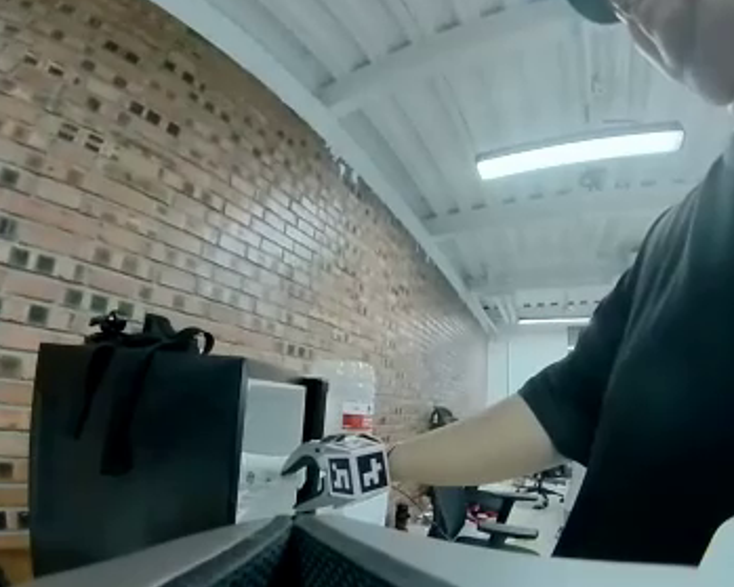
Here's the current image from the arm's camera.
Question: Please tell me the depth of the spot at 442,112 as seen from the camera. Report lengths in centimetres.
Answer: Around 210.2 centimetres.

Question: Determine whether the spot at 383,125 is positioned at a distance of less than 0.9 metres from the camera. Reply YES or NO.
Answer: NO.

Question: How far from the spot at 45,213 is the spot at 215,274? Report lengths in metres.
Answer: The distance is about 0.553 metres.

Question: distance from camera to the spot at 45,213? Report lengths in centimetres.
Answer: 53.1 centimetres.

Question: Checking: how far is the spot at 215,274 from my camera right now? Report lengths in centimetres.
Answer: It's about 99.3 centimetres away.

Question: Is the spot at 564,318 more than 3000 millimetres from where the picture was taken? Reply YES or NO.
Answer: YES.

